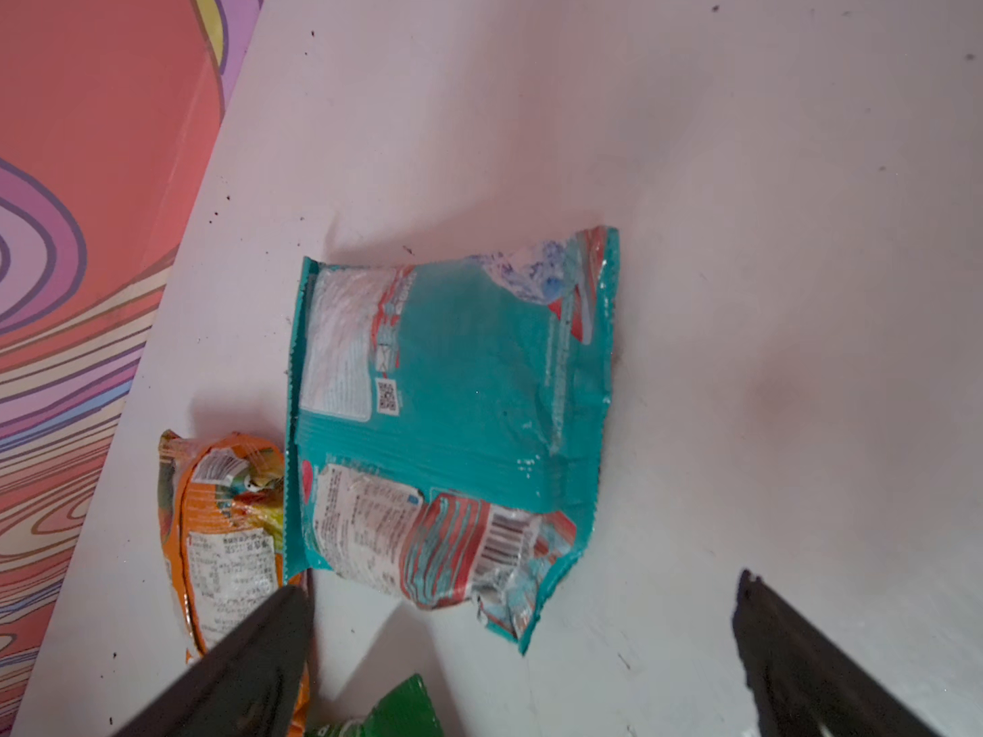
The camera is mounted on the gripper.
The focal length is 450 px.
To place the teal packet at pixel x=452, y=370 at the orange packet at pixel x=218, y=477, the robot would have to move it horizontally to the left in the image.
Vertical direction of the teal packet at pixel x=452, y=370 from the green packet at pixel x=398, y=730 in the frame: up
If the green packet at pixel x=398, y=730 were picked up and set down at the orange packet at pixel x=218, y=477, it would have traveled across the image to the left.
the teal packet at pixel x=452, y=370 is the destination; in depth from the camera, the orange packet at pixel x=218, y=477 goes closer
